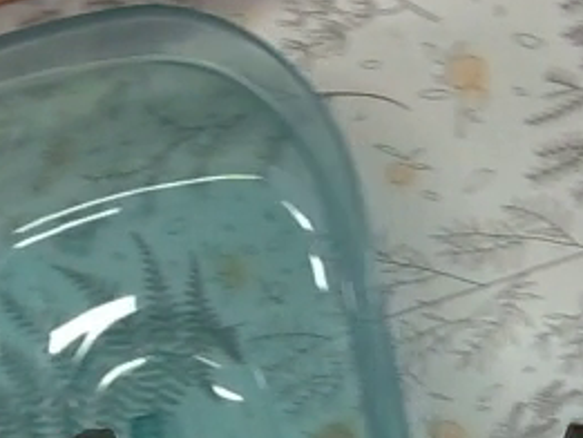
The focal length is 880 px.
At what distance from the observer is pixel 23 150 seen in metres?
0.391

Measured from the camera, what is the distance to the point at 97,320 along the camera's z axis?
1.218 ft

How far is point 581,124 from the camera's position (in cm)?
30.1

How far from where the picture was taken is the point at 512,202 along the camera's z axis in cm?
30.8

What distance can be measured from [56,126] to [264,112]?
96 mm

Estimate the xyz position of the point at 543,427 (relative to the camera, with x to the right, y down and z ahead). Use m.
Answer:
(0.089, 0.073, 0.297)

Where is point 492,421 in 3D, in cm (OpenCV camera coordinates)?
(7.2, 7.2, 30.4)

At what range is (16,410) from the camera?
0.385 meters

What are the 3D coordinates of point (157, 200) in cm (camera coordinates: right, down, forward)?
(-5.4, -0.7, 36.4)

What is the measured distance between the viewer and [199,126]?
0.358 metres

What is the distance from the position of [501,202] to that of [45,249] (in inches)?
7.65

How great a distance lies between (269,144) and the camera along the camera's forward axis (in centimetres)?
34.6

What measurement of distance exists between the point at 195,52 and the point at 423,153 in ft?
0.337

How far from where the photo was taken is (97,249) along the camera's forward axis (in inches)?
14.70

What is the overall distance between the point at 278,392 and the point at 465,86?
0.134m

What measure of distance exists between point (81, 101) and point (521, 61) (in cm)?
18.2

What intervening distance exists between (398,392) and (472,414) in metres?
0.029

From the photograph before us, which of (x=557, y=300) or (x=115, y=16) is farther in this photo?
(x=115, y=16)

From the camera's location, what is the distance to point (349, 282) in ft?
1.080
